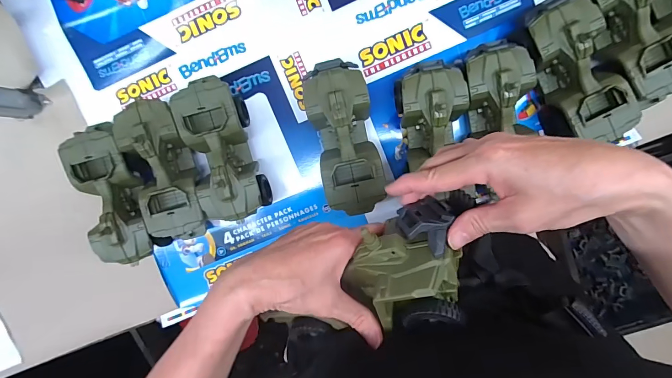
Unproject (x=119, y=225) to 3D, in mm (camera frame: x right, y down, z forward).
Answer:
(-281, 47, 442)

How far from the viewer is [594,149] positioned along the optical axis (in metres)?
0.196

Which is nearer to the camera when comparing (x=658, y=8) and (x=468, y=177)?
(x=468, y=177)

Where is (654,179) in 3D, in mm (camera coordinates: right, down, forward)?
(178, -5, 191)

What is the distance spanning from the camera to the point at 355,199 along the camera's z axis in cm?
43.1

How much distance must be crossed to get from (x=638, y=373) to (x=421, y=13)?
0.434 m

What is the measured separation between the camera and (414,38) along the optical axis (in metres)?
0.464

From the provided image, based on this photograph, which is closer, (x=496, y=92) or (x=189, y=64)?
(x=496, y=92)

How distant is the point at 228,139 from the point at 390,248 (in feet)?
0.931

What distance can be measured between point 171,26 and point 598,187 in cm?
52.0

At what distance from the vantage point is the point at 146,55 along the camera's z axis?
0.480 metres

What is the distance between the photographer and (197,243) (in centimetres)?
52.1

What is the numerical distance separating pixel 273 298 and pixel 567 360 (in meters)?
0.209

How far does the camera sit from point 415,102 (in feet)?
1.354

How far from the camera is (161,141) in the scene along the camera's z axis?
1.429 feet

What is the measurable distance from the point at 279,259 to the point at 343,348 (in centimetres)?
8.9

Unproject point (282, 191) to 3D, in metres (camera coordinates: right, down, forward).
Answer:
(-0.079, 0.003, 0.504)

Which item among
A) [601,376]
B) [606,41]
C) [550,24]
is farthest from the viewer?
[606,41]

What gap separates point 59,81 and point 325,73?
15.22 inches

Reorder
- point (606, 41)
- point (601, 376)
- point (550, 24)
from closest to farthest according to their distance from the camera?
point (601, 376) < point (550, 24) < point (606, 41)

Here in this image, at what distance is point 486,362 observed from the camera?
0.262 meters

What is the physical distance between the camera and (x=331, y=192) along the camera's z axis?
43.4cm
